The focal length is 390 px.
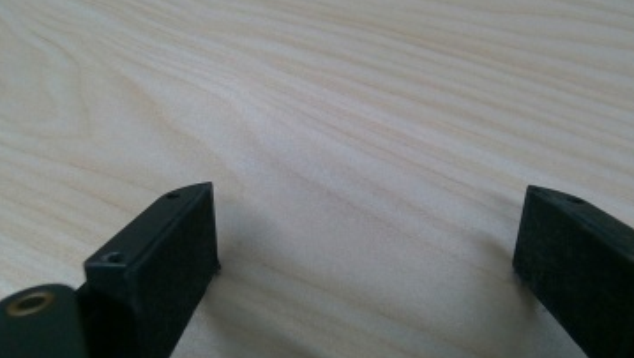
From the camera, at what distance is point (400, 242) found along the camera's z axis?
10.4cm

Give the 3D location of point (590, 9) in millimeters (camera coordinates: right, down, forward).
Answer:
(109, -68, 148)

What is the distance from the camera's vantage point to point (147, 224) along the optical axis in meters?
0.069

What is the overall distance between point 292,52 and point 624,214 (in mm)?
117

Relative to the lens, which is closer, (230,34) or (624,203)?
(624,203)

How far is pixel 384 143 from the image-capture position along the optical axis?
120mm

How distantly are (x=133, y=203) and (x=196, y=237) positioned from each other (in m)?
0.044

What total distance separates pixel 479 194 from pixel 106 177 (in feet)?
0.361

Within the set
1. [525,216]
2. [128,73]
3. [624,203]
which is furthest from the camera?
[128,73]

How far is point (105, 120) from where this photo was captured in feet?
0.414

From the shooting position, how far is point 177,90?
132 millimetres

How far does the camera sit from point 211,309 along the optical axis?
9.7 centimetres

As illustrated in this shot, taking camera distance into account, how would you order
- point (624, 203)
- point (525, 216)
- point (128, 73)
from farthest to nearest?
point (128, 73) > point (624, 203) > point (525, 216)

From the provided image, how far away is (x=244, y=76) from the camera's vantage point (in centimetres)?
13.4

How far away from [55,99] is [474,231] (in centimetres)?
14.1

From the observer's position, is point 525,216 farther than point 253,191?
No

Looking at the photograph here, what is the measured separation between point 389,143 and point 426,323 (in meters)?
0.054

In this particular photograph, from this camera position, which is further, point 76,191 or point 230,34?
point 230,34

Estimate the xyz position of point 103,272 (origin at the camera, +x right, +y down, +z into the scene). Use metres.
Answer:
(-0.031, 0.014, 0.057)

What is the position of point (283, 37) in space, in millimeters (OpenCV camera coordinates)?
(-12, -53, 144)

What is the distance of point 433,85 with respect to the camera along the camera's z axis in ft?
0.429

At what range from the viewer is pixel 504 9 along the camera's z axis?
149 millimetres

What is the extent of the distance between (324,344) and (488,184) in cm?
6.5
